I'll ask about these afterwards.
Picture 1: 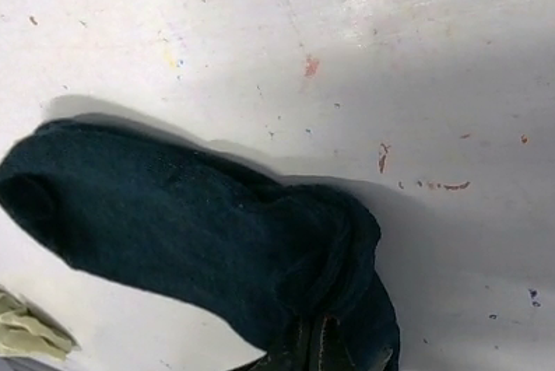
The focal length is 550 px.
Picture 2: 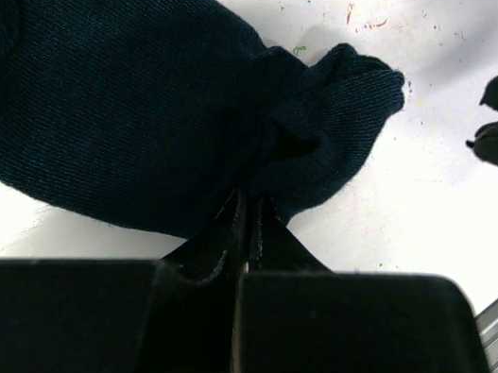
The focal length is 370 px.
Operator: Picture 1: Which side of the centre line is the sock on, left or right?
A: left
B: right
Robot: A
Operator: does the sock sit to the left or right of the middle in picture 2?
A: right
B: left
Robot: B
